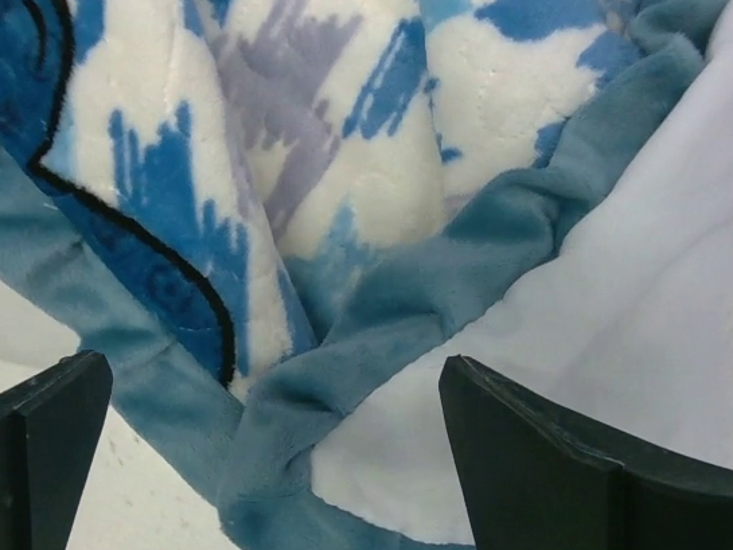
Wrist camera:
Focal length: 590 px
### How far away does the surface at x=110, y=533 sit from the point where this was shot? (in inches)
16.6 in from the camera.

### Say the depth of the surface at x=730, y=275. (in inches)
That's 15.2 in.

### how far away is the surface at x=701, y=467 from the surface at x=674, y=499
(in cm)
Straight line: 2.6 cm.

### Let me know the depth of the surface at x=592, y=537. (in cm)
Roughly 8.1 cm.

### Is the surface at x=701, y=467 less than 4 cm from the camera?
No.

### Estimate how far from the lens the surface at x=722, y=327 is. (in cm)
Looks like 38.8 cm.

